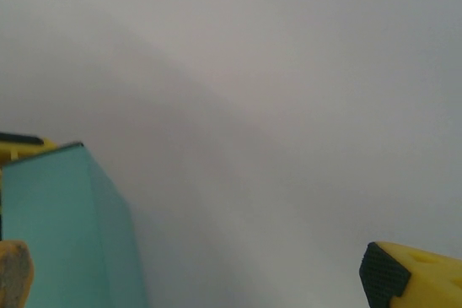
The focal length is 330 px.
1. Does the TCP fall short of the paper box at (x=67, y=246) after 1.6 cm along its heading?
yes
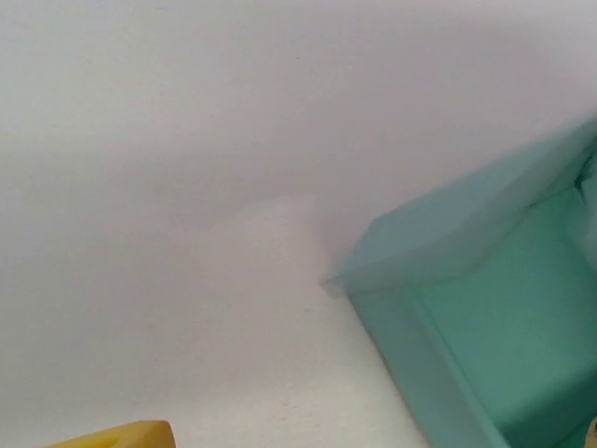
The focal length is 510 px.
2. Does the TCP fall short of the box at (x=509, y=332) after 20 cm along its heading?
no
